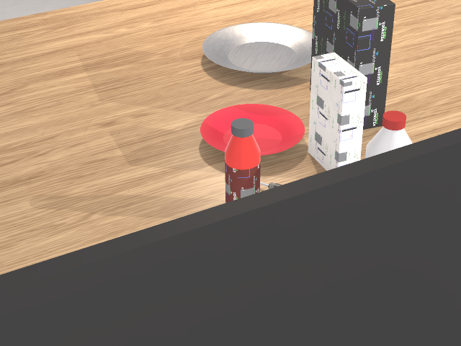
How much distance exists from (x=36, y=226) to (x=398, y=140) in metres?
0.512

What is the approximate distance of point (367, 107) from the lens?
4.485 feet

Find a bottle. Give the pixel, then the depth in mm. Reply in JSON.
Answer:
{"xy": [242, 161], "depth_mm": 1126}

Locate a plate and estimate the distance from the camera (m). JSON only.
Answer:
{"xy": [259, 47], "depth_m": 1.660}

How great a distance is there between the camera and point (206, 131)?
135.5cm

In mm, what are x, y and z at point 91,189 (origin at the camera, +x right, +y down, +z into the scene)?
(-207, 25, 1248)

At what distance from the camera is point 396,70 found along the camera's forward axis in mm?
1575

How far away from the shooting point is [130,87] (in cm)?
152.8

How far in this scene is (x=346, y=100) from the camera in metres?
1.187

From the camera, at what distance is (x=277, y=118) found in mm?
1399

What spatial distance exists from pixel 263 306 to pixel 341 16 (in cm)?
69.3

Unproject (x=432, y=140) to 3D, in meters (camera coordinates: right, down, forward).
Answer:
(0.191, -0.031, 0.790)

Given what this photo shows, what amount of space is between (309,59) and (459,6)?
1.528 ft

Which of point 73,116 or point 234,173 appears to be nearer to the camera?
point 234,173

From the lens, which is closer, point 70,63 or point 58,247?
point 58,247

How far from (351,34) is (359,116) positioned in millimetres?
166

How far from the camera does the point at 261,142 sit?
1351 millimetres

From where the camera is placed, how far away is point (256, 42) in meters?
1.681
